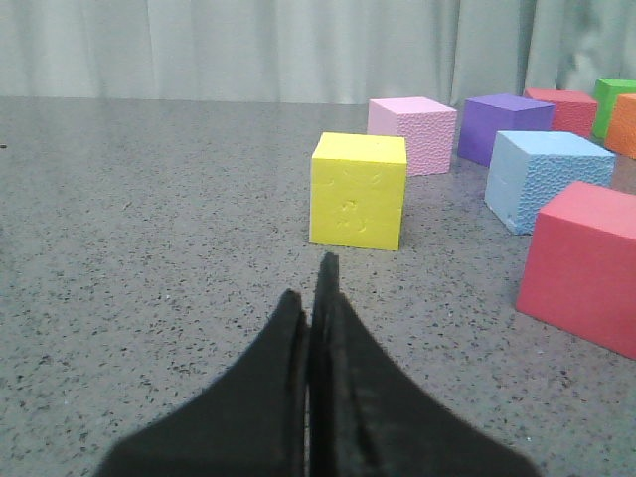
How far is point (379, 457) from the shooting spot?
5.8 cm

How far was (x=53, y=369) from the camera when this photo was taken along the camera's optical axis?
0.218m

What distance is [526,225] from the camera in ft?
1.147

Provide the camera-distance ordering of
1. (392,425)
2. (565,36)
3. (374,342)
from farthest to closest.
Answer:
(565,36) > (374,342) > (392,425)

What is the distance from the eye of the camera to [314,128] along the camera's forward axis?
0.608 m

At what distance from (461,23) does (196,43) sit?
37.9 cm

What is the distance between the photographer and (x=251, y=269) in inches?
11.73

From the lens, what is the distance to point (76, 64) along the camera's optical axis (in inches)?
28.19

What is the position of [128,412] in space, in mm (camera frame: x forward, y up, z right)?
(197, -79, -76)

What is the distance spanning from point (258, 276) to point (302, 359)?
19.2 cm

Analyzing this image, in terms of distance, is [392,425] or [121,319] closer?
[392,425]

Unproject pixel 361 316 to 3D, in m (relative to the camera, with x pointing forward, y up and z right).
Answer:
(0.258, -0.053, 0.022)

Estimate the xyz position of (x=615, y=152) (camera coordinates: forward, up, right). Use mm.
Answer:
(542, 70, 327)

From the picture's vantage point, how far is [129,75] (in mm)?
723

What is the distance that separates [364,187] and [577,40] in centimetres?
60.1

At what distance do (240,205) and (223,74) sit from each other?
1.324 ft

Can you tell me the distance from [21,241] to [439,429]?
1.100ft

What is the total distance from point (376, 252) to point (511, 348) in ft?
0.355

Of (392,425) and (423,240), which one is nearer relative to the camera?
(392,425)

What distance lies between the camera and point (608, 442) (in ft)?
0.617

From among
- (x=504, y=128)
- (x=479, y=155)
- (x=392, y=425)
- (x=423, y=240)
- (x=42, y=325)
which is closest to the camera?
(x=392, y=425)

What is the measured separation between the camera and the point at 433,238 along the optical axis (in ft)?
1.123

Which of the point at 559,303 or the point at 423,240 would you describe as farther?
the point at 423,240
